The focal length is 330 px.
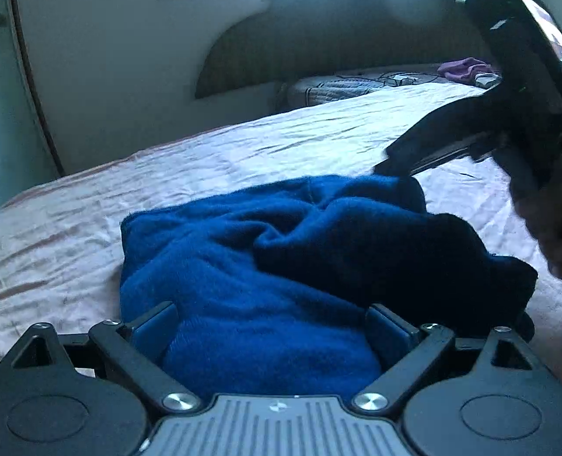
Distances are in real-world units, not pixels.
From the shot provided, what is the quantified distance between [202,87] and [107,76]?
1.460 ft

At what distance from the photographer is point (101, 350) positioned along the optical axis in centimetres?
7.6

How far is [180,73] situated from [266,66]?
15.10 inches

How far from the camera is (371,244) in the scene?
163 millimetres

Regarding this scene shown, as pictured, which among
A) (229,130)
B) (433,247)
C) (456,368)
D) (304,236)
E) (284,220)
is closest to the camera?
(456,368)

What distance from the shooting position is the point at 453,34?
4.515 feet

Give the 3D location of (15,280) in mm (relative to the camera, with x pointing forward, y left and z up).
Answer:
(272, 300, -59)

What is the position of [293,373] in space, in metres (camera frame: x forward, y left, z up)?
(0.127, -0.005, -0.061)

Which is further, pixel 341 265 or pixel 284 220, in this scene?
pixel 284 220

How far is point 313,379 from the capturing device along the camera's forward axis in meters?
0.12

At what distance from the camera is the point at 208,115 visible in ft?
4.53

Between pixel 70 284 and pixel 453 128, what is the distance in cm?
32.5

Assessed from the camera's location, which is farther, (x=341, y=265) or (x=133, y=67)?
(x=133, y=67)

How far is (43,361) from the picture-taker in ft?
0.23

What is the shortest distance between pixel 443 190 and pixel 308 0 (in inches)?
52.36

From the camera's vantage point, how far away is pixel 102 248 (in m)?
0.31

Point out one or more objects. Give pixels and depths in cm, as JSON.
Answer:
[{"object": "bed", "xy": [62, 217], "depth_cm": 39.8}, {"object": "blue garment", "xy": [281, 262], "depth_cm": 17.8}, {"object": "purple cloth", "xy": [466, 69], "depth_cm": 97.4}, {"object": "headboard", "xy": [324, 51], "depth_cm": 132.5}]

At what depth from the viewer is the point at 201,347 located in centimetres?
13.8
